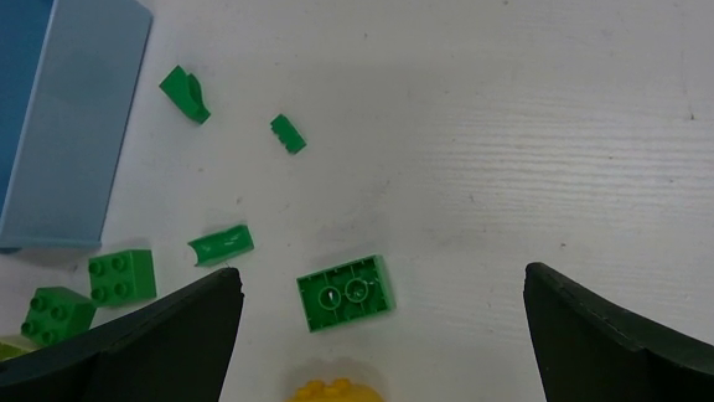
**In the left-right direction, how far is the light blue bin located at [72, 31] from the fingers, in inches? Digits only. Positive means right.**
-7.0

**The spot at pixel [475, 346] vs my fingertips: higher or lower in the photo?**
lower

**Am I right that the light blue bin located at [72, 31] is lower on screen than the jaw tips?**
no

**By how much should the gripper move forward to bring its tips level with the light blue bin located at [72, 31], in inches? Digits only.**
6.8

